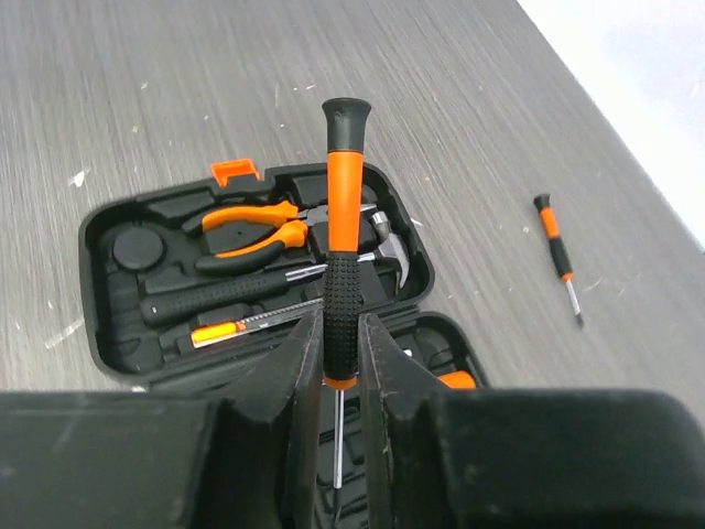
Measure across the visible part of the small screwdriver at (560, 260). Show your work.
Actual size ≈ 14.2 cm
Opposite edges: (540, 194), (581, 327)
Size in pixels = √((581 - 540)² + (327 - 194)²) = 139 px
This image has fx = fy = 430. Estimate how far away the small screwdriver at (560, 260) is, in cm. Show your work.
Distance from the camera = focal length × actual size / size in pixels = 430 × 14.2 / 139 = 43.9 cm
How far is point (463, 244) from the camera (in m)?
0.414
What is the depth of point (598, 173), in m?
0.502
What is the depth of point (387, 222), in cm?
37.6
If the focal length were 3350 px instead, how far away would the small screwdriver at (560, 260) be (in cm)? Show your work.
Distance from the camera = focal length × actual size / size in pixels = 3350 × 14.2 / 139 = 342.2 cm
